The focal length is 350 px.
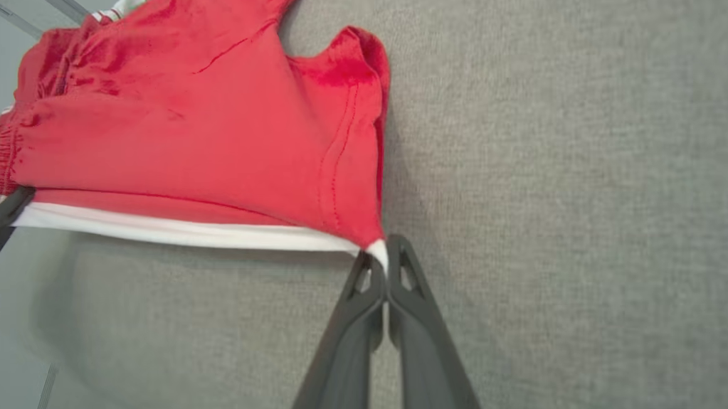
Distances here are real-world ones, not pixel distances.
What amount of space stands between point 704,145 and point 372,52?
0.460ft

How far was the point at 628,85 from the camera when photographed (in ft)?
0.410

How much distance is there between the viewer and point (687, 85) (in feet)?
0.382

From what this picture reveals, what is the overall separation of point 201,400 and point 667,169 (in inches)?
8.98

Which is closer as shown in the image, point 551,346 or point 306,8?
point 551,346

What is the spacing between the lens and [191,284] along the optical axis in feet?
0.671

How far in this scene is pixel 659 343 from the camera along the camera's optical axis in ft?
0.326

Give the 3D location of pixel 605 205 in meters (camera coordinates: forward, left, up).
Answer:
(0.115, -0.082, 0.000)

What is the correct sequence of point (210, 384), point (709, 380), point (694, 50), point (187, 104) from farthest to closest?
1. point (187, 104)
2. point (210, 384)
3. point (694, 50)
4. point (709, 380)

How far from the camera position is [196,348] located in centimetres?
19.0

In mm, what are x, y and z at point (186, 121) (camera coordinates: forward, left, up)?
(220, 110, 51)

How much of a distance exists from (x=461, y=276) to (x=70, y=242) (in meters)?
0.318

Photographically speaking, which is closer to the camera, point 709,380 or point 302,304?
point 709,380

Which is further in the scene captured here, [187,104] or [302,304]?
[187,104]

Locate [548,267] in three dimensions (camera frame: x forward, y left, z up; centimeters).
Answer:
(11.9, -6.4, -2.2)

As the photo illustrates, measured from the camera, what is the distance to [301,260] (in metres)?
0.172

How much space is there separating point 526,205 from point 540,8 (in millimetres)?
92

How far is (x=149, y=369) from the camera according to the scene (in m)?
0.204

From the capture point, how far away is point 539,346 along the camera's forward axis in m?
0.114

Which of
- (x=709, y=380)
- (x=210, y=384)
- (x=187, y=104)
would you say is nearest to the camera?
(x=709, y=380)

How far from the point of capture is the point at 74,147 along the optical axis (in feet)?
0.833

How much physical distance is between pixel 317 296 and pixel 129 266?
0.157 metres
